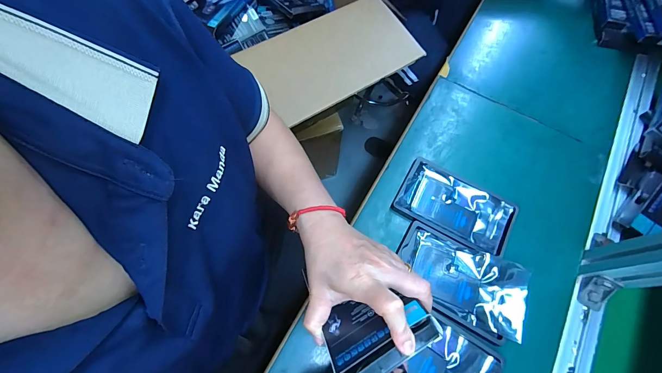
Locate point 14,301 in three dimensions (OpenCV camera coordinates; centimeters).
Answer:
(-16.3, 5.9, 15.9)

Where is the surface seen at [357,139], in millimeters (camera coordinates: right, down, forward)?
(110, -196, 1294)

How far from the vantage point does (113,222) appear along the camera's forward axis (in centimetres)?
18.1

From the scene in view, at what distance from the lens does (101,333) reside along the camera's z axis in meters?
0.182

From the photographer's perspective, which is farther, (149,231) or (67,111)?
(149,231)

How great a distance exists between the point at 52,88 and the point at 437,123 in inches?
18.49

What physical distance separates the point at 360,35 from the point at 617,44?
0.472m

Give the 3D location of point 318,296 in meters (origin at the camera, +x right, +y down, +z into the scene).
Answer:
(-0.012, 0.107, 0.302)

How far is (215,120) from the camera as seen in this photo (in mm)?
252

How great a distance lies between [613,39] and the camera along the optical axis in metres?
0.569

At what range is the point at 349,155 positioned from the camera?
4.226 ft

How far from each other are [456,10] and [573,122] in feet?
1.814

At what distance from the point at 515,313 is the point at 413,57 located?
44.1 centimetres

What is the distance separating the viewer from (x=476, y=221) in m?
0.442

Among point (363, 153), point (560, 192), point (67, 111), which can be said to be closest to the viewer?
point (67, 111)

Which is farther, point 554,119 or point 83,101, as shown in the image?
point 554,119

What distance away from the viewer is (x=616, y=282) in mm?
385

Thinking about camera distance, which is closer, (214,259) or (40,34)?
(40,34)

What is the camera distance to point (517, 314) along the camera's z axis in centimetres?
38.6

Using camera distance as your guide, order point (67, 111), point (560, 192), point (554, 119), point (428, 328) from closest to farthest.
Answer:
point (67, 111) < point (428, 328) < point (560, 192) < point (554, 119)

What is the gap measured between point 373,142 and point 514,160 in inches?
31.55

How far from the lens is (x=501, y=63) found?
21.88 inches

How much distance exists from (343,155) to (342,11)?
2.356 ft
